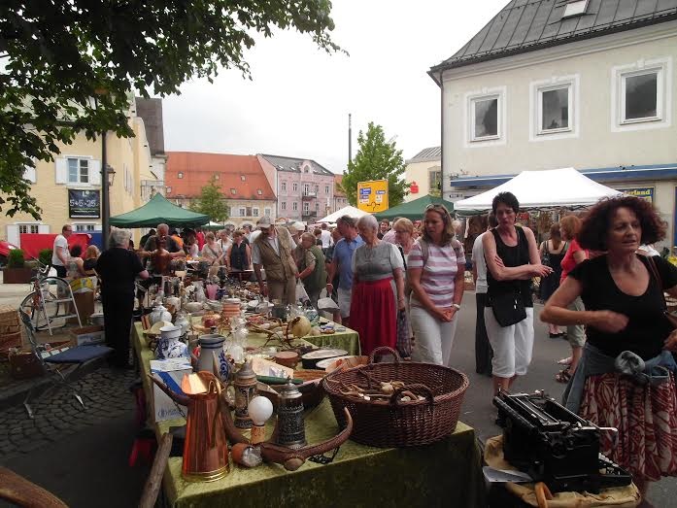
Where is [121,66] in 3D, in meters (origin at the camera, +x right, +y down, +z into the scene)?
(-1.58, -1.36, 3.57)

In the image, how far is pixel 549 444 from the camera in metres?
1.73

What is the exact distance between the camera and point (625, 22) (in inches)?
566

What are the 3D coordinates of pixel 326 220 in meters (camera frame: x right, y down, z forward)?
(-0.39, -1.11, 16.44)

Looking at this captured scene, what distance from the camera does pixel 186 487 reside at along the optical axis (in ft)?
5.43

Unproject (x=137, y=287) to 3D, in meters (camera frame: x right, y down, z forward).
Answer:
(-3.05, 0.50, 7.45)

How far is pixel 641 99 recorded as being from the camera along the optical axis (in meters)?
14.4

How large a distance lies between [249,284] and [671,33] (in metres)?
14.2

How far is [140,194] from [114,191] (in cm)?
849

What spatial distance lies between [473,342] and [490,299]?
3536mm

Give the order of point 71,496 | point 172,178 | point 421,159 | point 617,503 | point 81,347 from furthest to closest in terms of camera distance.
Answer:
point 172,178
point 421,159
point 81,347
point 71,496
point 617,503

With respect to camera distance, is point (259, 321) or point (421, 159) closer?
point (259, 321)

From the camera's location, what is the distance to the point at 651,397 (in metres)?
2.25

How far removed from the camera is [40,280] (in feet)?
23.2

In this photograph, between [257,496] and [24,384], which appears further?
[24,384]

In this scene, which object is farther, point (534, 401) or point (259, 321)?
point (259, 321)

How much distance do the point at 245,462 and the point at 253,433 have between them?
151 millimetres

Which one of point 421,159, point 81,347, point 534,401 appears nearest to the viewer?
point 534,401

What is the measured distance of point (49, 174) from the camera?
24.4m

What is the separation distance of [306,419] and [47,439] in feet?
9.77

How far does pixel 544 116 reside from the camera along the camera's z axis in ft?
52.6

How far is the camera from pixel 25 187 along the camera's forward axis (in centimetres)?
584

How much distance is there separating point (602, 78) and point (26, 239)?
2459 centimetres
